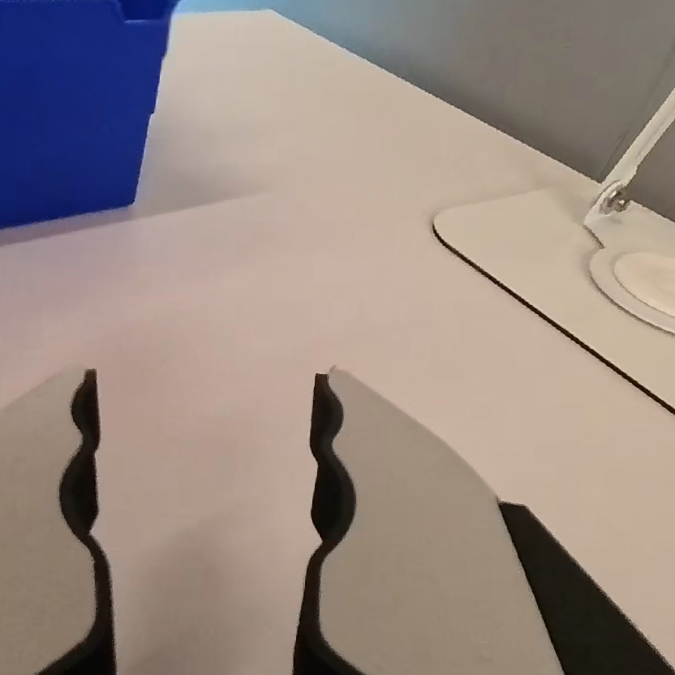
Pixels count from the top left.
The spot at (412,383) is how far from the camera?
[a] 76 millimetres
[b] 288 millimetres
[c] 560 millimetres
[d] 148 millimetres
b

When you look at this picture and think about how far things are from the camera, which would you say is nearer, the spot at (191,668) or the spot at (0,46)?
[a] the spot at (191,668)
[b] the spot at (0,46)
a

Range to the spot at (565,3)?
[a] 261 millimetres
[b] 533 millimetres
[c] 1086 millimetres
b

